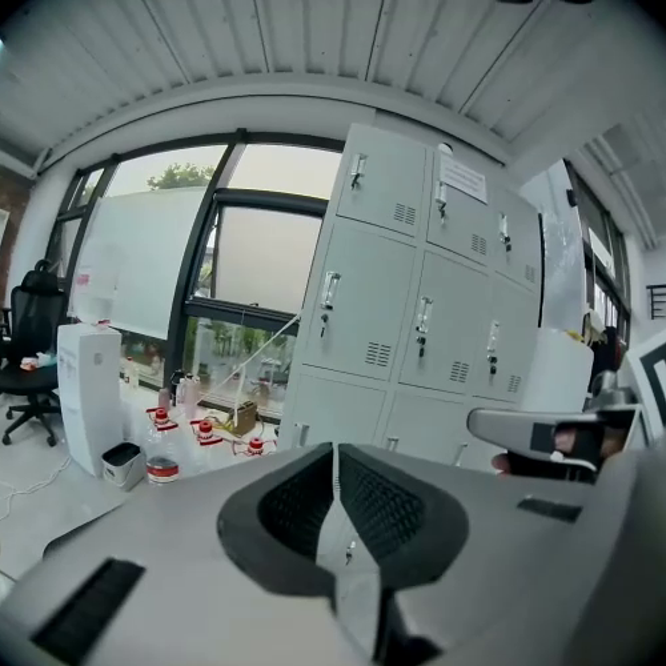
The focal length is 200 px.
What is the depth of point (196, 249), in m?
1.209
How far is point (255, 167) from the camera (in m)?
1.275
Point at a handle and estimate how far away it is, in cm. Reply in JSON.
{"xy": [331, 280], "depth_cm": 55.5}
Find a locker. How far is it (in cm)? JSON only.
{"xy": [364, 285], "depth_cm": 56.3}
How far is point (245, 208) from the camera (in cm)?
129.7
